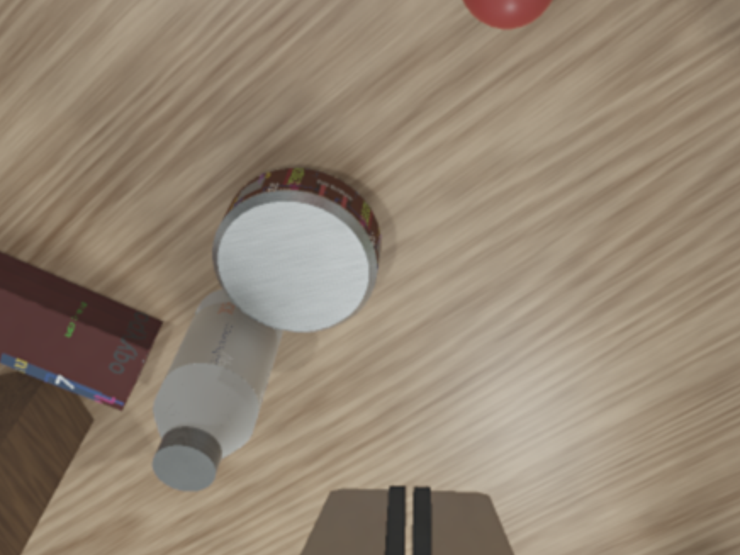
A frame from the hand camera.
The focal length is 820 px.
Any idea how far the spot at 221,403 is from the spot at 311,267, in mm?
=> 80 mm.
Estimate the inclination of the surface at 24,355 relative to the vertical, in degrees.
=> 90°.
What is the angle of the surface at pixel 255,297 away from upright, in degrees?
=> 90°.
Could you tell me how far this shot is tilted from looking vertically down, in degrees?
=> 33°.
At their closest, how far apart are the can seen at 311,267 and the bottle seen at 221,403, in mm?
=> 6 mm.
